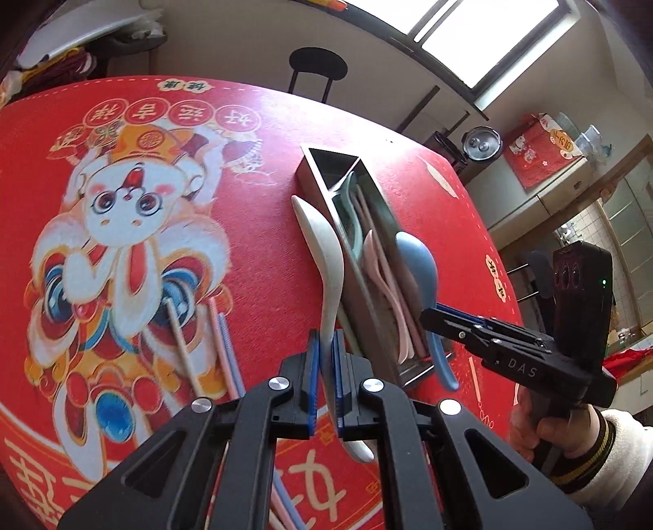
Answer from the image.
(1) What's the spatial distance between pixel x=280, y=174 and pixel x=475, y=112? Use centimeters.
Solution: around 168.1 cm
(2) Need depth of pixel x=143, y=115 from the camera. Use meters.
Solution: around 0.231 m
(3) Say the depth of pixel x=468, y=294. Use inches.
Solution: around 14.8 in
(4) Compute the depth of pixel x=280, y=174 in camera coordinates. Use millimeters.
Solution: around 294 mm
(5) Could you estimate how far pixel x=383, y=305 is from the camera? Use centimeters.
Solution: around 27.5 cm
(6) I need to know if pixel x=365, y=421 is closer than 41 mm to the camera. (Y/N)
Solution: N
